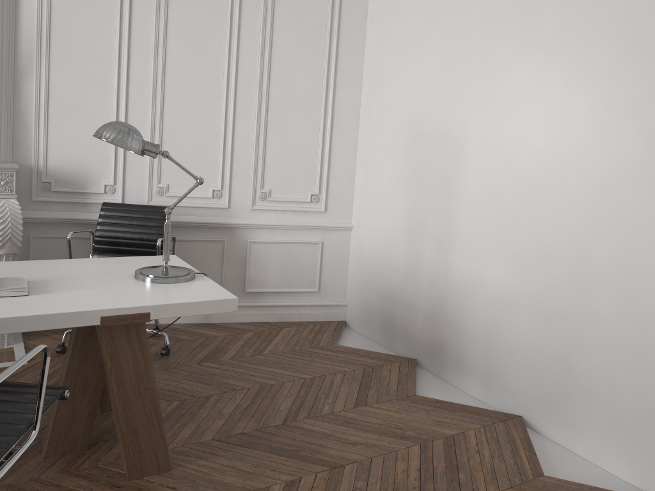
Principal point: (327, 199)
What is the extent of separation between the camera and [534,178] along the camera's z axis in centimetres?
307

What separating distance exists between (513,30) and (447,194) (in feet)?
3.47

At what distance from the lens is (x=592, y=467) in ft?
8.92

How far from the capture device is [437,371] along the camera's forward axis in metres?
3.69

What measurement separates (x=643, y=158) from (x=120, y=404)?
8.15 feet

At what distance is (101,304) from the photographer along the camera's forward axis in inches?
83.6

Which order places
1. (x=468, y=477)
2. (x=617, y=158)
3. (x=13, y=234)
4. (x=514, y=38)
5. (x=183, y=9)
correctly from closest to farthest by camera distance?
(x=468, y=477)
(x=617, y=158)
(x=514, y=38)
(x=13, y=234)
(x=183, y=9)

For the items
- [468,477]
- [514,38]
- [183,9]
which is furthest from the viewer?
[183,9]

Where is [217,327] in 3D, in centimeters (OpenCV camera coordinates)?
(-82, 96, 423)

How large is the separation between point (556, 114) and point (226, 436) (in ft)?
7.58

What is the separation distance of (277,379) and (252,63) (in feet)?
7.44

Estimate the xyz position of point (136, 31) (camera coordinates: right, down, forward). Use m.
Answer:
(-1.34, -1.19, 3.98)

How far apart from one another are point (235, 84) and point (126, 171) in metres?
1.01

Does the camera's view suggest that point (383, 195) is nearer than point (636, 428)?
No

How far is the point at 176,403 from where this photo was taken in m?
2.98

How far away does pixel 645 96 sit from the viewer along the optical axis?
8.41 ft

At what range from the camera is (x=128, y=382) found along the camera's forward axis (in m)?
2.24

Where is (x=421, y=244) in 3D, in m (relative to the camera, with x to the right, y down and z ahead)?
(0.64, 0.31, 3.85)

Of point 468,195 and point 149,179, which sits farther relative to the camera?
point 149,179

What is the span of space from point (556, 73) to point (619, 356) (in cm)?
144

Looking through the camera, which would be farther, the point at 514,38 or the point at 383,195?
the point at 383,195

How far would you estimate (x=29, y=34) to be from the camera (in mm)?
3801

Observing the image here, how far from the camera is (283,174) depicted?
437 centimetres
